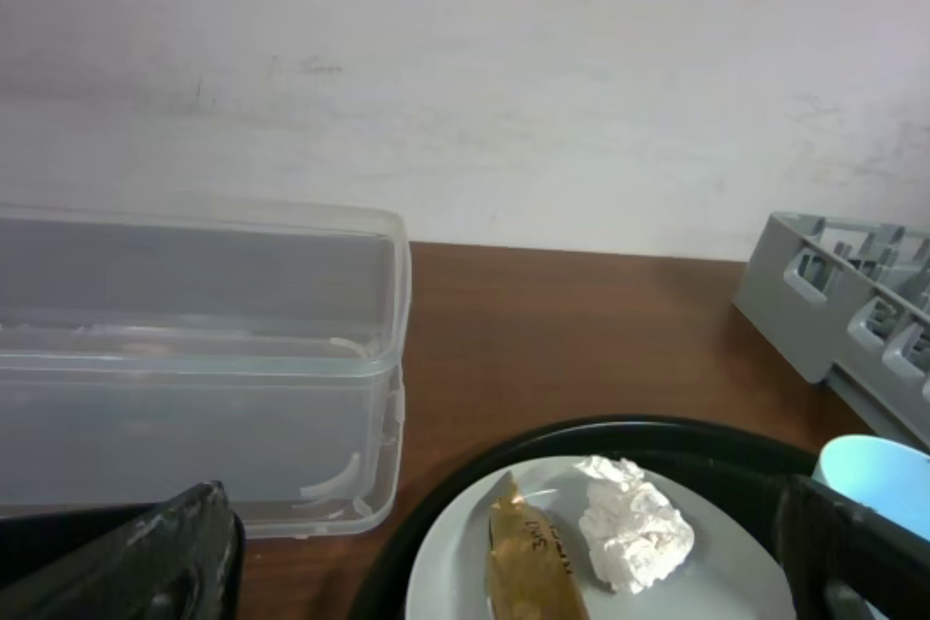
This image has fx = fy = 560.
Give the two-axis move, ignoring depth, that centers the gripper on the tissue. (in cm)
right: 6.1; down: 13.7
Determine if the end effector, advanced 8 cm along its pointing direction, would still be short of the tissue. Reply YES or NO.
YES.
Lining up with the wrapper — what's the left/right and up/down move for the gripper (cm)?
right: 0.9; down: 14.2
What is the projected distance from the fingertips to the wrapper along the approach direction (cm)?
10.8
